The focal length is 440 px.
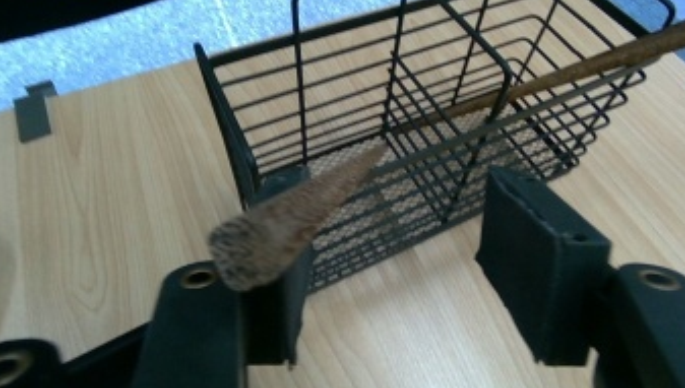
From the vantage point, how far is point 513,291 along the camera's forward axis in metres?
0.088

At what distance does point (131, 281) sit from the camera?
0.273 metres

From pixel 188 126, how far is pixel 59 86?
110.8 cm

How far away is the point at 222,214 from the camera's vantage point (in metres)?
0.297

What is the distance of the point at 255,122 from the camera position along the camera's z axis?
338 mm

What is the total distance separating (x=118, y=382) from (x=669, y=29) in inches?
9.28

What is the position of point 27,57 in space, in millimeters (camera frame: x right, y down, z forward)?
(-885, -384, 1253)

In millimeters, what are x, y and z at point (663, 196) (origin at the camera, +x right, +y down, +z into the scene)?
(231, 2, 307)

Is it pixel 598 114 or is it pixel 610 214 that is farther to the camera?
pixel 610 214

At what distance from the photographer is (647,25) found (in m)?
1.398

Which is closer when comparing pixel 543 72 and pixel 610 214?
pixel 610 214

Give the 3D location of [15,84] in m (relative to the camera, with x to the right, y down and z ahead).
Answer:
(-0.879, -0.296, 1.201)

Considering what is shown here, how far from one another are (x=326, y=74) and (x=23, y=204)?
0.770ft

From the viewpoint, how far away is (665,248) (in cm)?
28.6

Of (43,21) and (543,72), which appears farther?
(43,21)

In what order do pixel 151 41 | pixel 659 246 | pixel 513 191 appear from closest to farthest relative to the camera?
pixel 513 191 < pixel 659 246 < pixel 151 41

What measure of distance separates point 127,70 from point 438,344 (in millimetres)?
1254

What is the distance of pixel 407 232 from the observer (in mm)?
275

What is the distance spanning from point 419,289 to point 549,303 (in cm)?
20.0

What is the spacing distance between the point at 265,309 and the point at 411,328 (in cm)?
20.3

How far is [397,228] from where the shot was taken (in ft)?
0.925

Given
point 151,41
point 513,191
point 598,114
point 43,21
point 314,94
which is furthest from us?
point 151,41

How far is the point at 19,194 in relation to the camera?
0.303 metres
